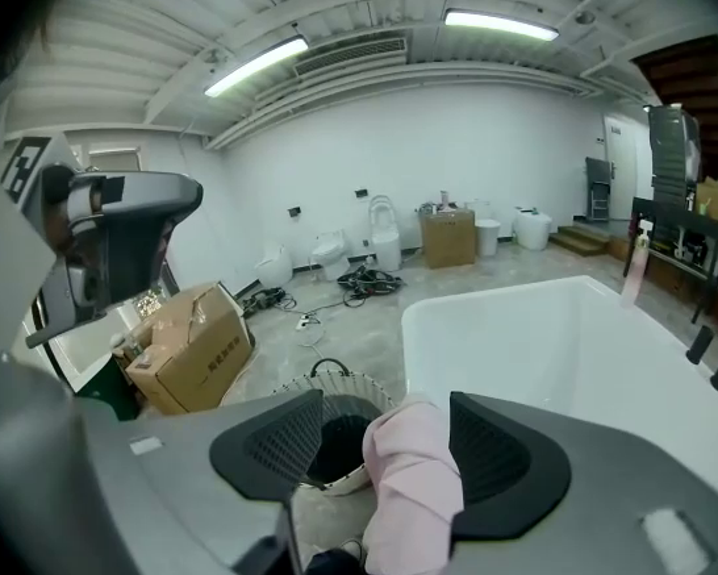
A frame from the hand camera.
Query: In three-dimensional space, how far apart are the basket @ x=345, y=384 and the point at x=530, y=304? No need to be exact. Tell me briefly.
Result: The 3D distance between the basket @ x=345, y=384 and the point at x=530, y=304 comes to 0.7 m.
Query: In three-dimensional space, how far apart are the point at x=389, y=151 and the point at x=420, y=474? No need to be exact. Tell me briefly.
Result: The 3D distance between the point at x=389, y=151 and the point at x=420, y=474 comes to 3.1 m.
Query: In three-dimensional space, how far apart are the point at x=233, y=208 and the point at x=295, y=240? No need to be exact. Tell me briefly.
Result: The 3D distance between the point at x=233, y=208 and the point at x=295, y=240 comes to 1.2 m.
Query: In three-dimensional space, how far apart are the point at x=337, y=153 and the point at x=324, y=337? No need to be exact. Tell me briefly.
Result: The 3D distance between the point at x=337, y=153 and the point at x=324, y=337 comes to 2.6 m.
Query: what is distance of the point at x=530, y=304 to the camera
No need to be exact. Tell me briefly.
Result: The range from the camera to the point at x=530, y=304 is 0.5 m.
